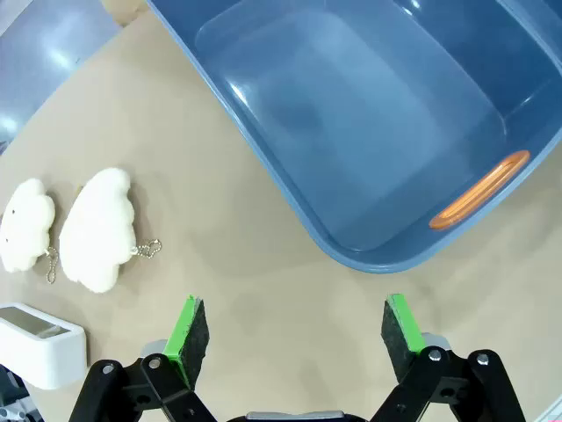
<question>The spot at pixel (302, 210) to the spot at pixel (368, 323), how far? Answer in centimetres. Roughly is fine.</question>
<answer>13</answer>
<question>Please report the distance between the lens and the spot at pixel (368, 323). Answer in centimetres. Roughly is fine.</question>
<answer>23</answer>
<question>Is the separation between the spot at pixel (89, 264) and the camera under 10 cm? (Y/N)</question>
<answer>N.</answer>
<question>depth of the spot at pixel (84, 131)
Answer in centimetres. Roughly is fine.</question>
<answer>29</answer>
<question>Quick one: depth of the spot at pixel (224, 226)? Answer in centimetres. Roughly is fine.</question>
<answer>25</answer>
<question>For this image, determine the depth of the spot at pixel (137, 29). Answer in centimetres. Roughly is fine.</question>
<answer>30</answer>
